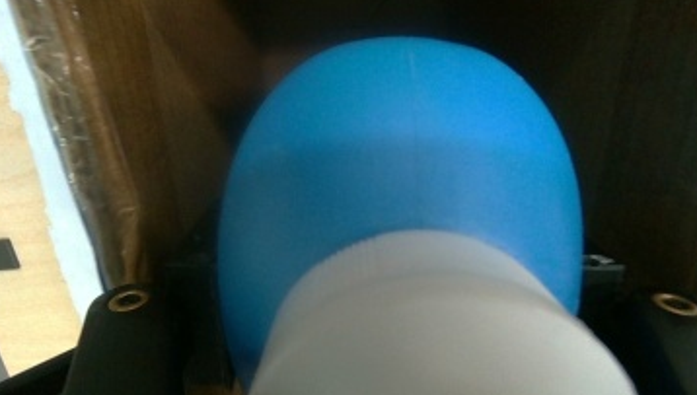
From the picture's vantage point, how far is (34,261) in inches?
10.29

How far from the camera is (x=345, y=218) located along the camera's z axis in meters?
0.07

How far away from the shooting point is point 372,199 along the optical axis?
0.224 ft

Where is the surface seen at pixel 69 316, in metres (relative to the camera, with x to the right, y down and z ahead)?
(-0.190, 0.081, 0.276)

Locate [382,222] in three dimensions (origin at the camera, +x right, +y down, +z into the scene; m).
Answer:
(0.005, 0.004, 0.068)

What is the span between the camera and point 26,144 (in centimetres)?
23.3

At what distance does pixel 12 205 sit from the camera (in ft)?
0.81

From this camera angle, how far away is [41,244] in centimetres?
25.7

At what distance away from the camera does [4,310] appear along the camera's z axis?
27.4cm

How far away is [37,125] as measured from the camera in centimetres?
22.5

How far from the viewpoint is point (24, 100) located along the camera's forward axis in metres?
0.22
